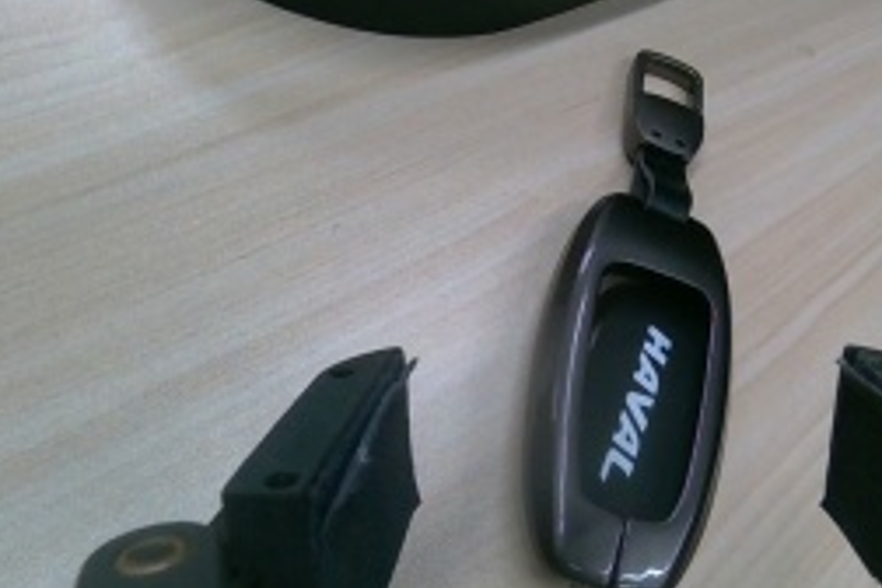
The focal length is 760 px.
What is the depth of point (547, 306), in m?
0.159
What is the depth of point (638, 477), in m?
0.141
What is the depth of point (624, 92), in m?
0.212
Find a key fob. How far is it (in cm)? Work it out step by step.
Pixel: (635, 330)
Opposite edges: (549, 312), (729, 337)
Apparent size = sqrt((729 - 549)**2 + (337 - 312)**2) = 182 px
Actual size ~ 3.9 cm
Depth = focal length * actual size / apparent size = 760 * 3.9 / 182 = 16.3 cm
